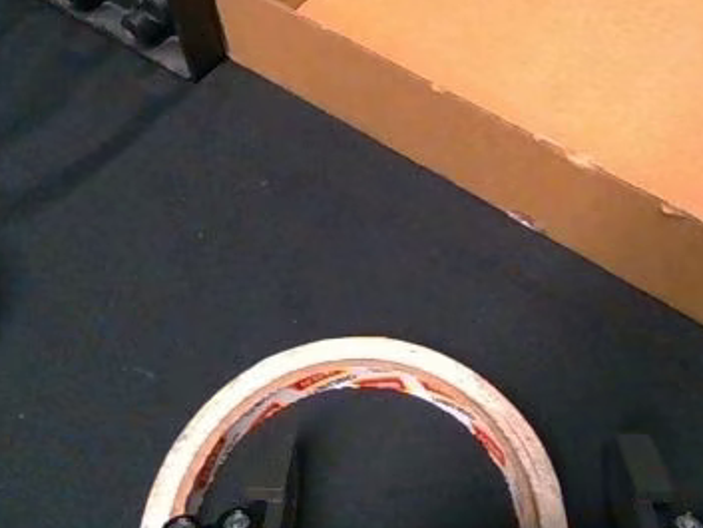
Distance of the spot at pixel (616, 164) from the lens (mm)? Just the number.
229
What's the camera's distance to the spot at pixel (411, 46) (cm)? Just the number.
26.0
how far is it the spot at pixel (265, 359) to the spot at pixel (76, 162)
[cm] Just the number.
9.3
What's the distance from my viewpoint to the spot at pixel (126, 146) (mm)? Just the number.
249
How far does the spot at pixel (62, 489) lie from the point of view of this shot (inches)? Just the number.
7.6
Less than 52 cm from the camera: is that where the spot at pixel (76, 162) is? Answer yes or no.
yes
